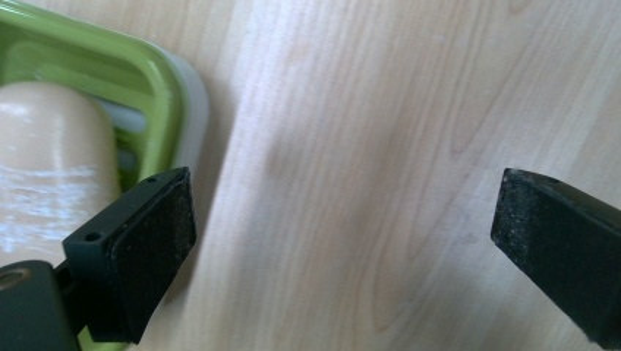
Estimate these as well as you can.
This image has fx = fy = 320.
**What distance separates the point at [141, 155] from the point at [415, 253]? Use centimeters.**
12.7 cm

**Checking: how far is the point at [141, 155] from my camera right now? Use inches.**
5.3 in

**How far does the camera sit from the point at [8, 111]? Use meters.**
0.108 m

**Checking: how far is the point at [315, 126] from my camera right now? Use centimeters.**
13.6 cm

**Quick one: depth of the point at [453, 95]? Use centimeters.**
12.9 cm

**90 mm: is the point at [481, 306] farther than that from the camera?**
Yes

